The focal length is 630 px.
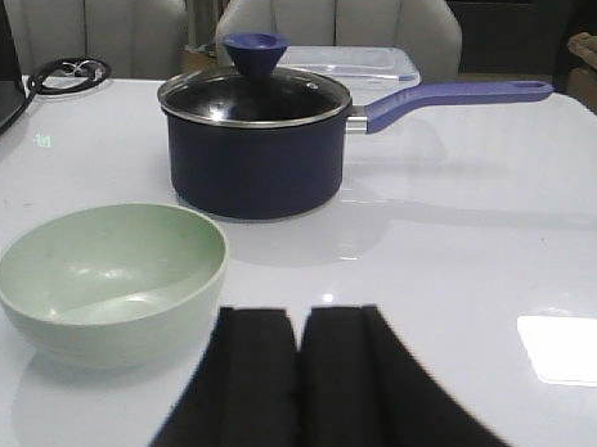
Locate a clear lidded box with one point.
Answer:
(349, 61)

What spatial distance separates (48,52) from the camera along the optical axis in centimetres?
148.3

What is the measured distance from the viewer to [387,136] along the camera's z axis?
72.3cm

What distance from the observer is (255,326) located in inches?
4.15

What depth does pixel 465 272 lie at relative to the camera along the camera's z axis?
0.48m

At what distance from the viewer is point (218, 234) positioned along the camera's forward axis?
16.32 inches

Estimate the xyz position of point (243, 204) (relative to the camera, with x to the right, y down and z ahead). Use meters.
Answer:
(-0.046, -0.016, 0.530)

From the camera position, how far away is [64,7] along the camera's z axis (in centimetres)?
145.5

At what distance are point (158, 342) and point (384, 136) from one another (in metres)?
0.44

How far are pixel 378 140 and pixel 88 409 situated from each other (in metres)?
0.46

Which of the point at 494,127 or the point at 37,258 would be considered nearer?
the point at 37,258

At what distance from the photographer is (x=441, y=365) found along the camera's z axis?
0.39 m

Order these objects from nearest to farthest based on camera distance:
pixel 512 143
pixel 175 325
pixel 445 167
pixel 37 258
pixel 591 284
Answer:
pixel 175 325 → pixel 37 258 → pixel 591 284 → pixel 445 167 → pixel 512 143

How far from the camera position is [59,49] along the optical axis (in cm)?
148.7

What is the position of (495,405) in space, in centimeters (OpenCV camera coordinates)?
(10.9, 10.0, 36.2)

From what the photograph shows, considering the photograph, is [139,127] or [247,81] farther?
[139,127]

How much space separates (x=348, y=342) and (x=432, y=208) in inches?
18.95

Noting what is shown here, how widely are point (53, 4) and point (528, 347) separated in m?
1.39
